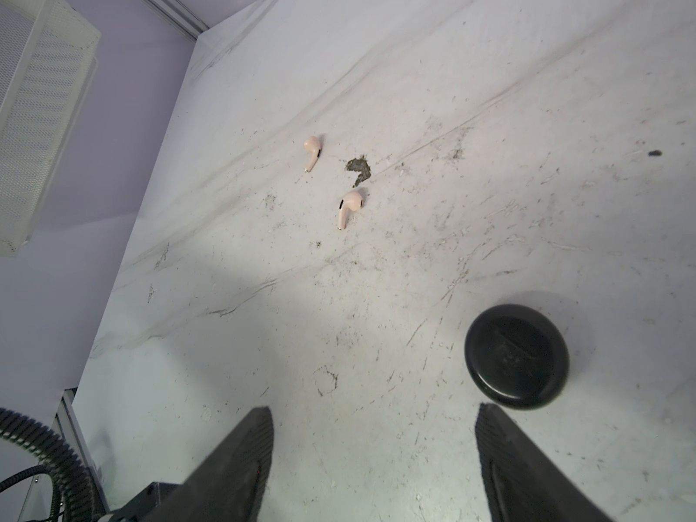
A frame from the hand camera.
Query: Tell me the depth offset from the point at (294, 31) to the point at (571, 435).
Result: -24.8 centimetres
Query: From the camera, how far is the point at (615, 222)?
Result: 14.1 centimetres
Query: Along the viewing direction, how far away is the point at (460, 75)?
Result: 21.6 centimetres
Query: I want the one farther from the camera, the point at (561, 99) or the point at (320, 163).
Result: The point at (320, 163)
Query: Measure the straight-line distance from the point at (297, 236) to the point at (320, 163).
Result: 7.3 centimetres
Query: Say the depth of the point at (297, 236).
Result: 29.2 centimetres
